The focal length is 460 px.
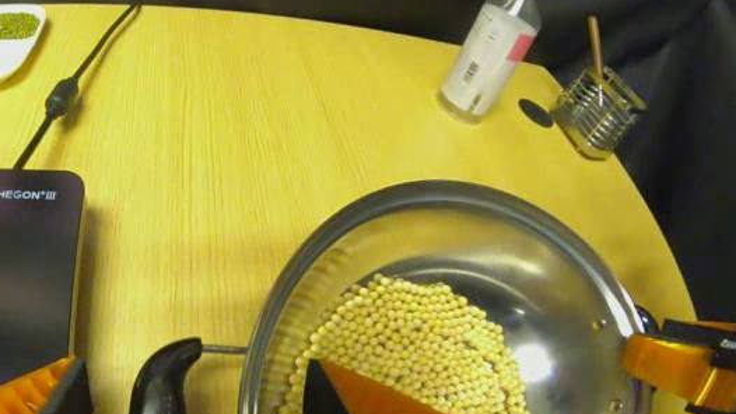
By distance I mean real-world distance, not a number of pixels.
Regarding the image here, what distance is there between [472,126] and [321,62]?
174mm

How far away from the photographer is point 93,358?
0.188 m

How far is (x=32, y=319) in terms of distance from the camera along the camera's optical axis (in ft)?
0.468

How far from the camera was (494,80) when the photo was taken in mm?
413

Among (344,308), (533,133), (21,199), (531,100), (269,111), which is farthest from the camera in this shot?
(531,100)

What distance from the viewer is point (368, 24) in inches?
20.80

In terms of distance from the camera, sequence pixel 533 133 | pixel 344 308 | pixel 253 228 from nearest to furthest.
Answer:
pixel 344 308, pixel 253 228, pixel 533 133

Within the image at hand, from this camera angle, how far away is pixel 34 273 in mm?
155

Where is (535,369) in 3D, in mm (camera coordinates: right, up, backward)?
(121, -119, -268)

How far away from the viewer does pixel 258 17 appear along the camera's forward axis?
46.4cm

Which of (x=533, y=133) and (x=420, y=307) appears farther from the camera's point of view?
(x=533, y=133)

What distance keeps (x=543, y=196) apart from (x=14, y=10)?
0.585 m

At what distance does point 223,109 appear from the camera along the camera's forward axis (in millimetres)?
342

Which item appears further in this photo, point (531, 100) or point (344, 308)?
point (531, 100)

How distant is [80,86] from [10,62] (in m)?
0.075

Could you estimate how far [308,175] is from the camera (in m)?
0.330

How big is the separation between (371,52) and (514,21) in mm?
184

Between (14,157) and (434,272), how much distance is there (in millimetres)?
297

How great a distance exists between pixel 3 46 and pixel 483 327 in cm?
46.9

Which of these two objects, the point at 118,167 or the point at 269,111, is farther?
the point at 269,111

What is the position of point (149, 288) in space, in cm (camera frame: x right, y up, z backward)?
(-12.1, -5.5, -22.7)

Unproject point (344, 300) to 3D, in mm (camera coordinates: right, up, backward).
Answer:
(-11, -58, -246)

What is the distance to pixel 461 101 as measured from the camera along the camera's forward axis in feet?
1.442
